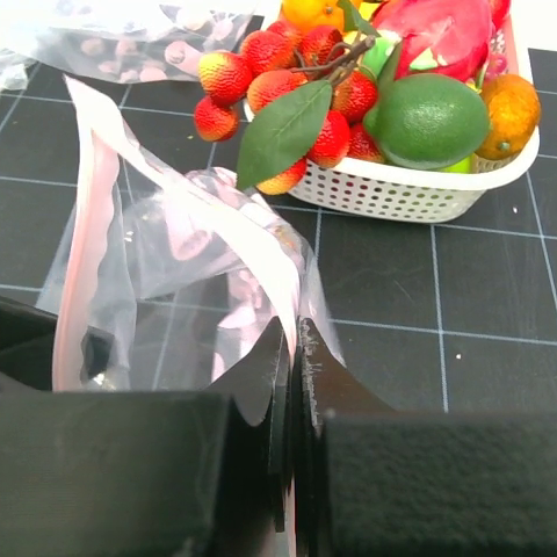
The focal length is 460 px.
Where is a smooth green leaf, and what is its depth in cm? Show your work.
Pixel: (281, 134)
Opposite edges: (237, 167), (331, 95)
Size in pixels = √((331 - 237)² + (167 - 95)²) = 118 px
Real size ≈ 7.8 cm
Depth = focal length · real size / size in pixels = 460 · 7.8 / 118 = 30.4 cm
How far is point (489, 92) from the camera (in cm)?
34.4
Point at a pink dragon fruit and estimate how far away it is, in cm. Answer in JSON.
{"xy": [443, 35], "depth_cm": 32.9}
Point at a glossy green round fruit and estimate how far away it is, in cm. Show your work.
Pixel: (432, 116)
Opposite edges: (378, 145), (478, 95)
Size in pixels = √((478 - 378)² + (145 - 95)²) = 112 px
Real size ≈ 7.4 cm
Depth = focal length · real size / size in pixels = 460 · 7.4 / 112 = 30.4 cm
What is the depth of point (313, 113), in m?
0.291
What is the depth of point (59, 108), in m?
0.455
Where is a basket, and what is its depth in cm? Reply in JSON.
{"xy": [391, 197], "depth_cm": 36.7}
